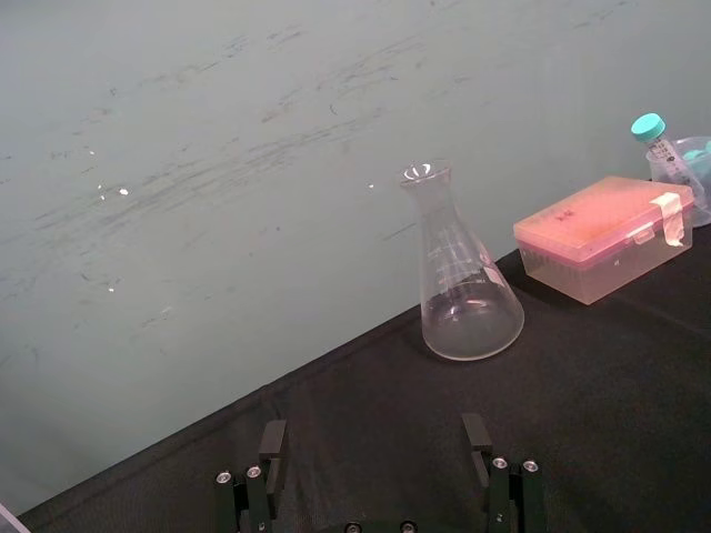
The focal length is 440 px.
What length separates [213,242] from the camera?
58.0 cm

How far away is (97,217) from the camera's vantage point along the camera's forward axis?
53.2 centimetres

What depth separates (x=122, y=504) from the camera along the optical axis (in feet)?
1.14

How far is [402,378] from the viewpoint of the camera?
1.150ft

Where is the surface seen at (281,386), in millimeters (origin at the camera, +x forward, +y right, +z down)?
(415, -73, 114)

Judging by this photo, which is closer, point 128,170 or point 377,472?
point 377,472

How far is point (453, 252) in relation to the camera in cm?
32.7

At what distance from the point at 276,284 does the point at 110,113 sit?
29.0 cm

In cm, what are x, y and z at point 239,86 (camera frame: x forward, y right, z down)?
(53.6, -14.6, -22.1)

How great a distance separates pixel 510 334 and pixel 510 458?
0.11 meters

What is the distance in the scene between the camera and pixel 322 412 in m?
0.36

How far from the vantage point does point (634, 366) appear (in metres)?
0.27

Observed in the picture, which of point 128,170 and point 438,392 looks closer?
point 438,392

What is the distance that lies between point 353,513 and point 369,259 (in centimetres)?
42.5

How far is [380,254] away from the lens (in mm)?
652

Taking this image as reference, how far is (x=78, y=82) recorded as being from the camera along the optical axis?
1.612 feet

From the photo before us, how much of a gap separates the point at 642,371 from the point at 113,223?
0.56 m

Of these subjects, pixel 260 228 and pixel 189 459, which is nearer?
pixel 189 459

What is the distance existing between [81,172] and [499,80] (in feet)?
1.83

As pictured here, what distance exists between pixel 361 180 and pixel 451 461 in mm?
424

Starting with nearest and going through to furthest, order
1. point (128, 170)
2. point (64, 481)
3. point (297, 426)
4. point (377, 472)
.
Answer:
point (377, 472) → point (297, 426) → point (128, 170) → point (64, 481)

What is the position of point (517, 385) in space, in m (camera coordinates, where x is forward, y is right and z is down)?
(0.292, 0.105, 0.079)

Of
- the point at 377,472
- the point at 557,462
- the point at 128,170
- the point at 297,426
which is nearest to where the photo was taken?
the point at 557,462
